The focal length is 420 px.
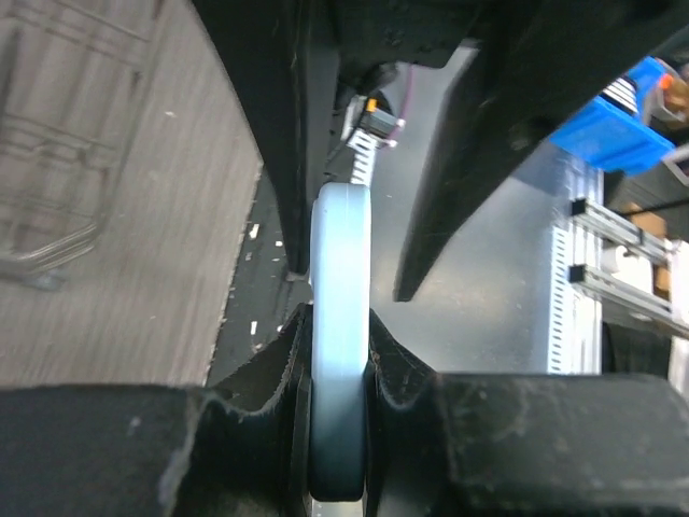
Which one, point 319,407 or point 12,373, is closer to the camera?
point 319,407

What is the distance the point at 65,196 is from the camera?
13.72 inches

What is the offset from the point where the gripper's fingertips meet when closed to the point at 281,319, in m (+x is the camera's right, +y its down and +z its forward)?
(-0.060, 0.040, 0.273)

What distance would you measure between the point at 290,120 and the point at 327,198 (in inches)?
0.81

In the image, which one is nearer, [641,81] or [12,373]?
[12,373]

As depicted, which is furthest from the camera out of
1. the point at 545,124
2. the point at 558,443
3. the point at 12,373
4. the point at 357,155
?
the point at 357,155

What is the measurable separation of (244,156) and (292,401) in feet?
1.313

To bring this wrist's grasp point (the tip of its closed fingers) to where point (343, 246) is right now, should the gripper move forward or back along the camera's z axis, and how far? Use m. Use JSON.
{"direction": "back", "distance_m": 0.052}

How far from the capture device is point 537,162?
0.678 metres

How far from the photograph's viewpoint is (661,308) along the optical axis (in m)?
0.745

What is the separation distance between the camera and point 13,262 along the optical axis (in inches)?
7.95

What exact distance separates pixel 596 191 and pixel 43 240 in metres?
0.810

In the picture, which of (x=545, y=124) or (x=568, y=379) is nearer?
(x=568, y=379)

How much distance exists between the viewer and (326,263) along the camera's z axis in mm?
96

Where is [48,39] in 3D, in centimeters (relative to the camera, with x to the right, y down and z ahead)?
(-25.7, -19.2, 36.3)

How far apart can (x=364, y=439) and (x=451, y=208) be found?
63mm

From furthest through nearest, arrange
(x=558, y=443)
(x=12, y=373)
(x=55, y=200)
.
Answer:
(x=55, y=200)
(x=12, y=373)
(x=558, y=443)

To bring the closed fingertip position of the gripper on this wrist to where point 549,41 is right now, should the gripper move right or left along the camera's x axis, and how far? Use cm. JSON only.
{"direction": "right", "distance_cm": 3.9}

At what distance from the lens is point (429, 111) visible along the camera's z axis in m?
0.575

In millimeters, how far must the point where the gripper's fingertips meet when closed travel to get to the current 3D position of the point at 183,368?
273

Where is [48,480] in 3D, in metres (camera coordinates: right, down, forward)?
(-0.021, 0.015, 0.029)

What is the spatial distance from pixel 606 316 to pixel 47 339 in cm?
77.5

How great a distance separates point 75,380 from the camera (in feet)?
1.087

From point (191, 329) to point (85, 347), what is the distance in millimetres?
83

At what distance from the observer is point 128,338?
354 millimetres

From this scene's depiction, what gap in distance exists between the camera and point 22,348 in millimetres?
319

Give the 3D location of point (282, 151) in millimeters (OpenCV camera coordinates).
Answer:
(-16, -28, 108)
